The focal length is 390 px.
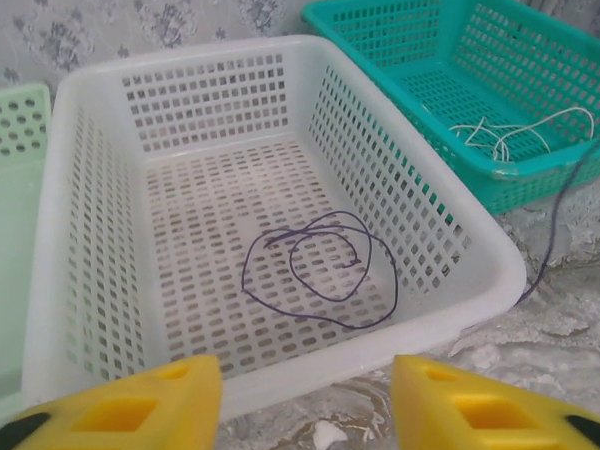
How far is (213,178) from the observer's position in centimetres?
41.2

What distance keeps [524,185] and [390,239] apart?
12.4cm

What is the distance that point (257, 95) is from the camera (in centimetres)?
43.0

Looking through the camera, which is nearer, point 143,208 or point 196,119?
point 143,208

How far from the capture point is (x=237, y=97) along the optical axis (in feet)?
1.394

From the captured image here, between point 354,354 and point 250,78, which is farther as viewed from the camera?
point 250,78

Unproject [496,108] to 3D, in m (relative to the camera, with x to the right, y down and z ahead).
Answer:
(0.258, -0.153, 0.513)

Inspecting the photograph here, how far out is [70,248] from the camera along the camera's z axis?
24.0 cm

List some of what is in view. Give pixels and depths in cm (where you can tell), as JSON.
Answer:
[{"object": "white basket", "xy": [275, 59], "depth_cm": 41.6}, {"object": "teal basket", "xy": [395, 29], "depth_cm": 53.7}, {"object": "whitish cable", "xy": [527, 128]}]

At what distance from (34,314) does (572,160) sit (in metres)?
0.355

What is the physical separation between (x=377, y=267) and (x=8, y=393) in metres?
0.288

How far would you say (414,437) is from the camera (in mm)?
76

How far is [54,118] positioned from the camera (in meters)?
0.311

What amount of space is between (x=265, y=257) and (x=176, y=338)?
9.9cm

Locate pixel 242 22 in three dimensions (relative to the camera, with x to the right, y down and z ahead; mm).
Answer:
(-71, -250, 484)

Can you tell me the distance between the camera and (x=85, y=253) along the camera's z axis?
0.826 ft

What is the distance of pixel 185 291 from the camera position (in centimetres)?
32.0

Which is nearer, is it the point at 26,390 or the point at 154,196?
the point at 26,390
